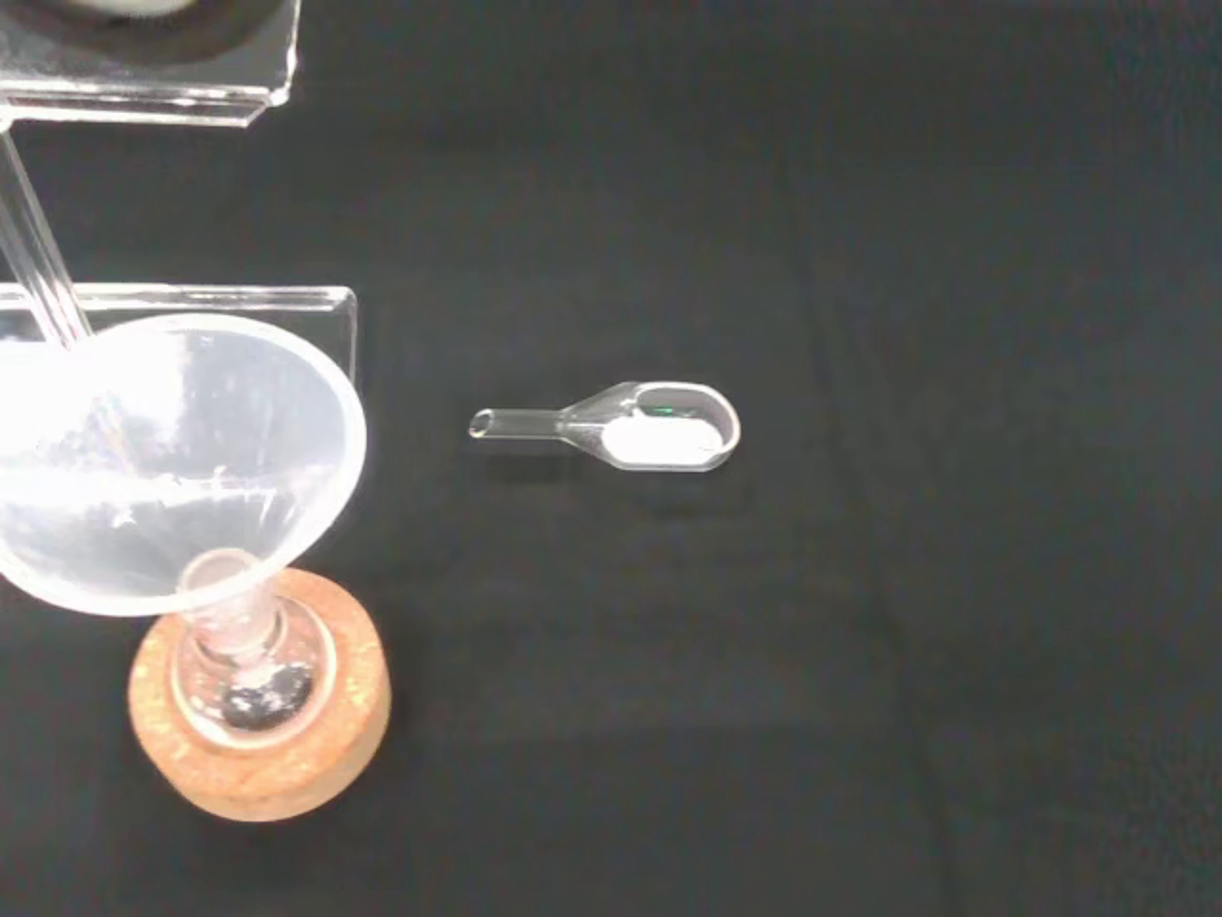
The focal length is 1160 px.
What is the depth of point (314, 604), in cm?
40.1
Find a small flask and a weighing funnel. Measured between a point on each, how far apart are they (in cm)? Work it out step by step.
Small flask: pixel (239, 661), depth ≈ 36.6 cm
Weighing funnel: pixel (631, 423), depth ≈ 48.3 cm
Gap across the image ≈ 14.6 cm
Depth gap = 48.3 - 36.6 = 11.7 cm
Total distance = √(gap across the image² + depth gap²) = √(14.6² + 11.7²) = 18.7 cm
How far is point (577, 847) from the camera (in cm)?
39.7
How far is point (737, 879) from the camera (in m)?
0.40
